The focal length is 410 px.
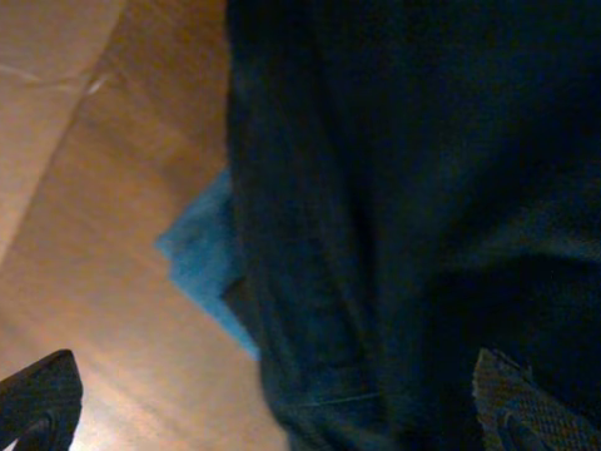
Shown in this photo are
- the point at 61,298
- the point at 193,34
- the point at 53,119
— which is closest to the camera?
the point at 193,34

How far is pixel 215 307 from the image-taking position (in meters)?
0.299

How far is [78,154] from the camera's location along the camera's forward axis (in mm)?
389

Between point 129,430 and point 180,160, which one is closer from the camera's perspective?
point 180,160

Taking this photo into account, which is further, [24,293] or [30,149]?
[24,293]

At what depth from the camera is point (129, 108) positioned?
376mm

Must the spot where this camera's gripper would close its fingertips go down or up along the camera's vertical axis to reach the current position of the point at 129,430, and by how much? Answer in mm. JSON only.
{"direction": "down", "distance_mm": 179}

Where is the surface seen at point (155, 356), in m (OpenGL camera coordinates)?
(-0.146, -0.132, -0.401)

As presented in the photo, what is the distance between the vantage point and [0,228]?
0.402m

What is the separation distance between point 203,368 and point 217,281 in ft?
0.469

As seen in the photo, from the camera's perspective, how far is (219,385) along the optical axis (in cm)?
39.3

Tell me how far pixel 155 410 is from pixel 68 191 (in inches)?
9.41

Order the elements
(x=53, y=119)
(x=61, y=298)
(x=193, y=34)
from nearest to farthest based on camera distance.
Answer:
(x=193, y=34) < (x=53, y=119) < (x=61, y=298)

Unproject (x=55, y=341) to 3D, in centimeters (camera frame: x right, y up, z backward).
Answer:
(-26.1, -12.3, -41.7)

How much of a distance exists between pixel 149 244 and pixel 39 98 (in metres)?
0.173

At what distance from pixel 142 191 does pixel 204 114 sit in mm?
96

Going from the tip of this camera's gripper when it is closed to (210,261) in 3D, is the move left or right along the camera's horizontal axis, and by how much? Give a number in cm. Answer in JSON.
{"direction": "left", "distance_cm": 6.0}

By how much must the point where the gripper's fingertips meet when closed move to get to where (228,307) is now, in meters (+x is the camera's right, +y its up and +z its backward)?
(-0.047, -0.026, -0.201)

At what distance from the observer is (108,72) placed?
1.232 ft

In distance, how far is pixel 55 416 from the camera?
0.082 metres

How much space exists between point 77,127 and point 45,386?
1.225 ft

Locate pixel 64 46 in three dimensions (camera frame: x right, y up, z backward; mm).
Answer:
(-218, 165, -362)

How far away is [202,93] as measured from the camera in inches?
14.31

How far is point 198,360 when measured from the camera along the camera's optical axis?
39.5 centimetres

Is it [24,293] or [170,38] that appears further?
[24,293]

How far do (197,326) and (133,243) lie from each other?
0.103 meters

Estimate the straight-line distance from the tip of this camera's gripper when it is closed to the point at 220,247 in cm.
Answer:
20.7
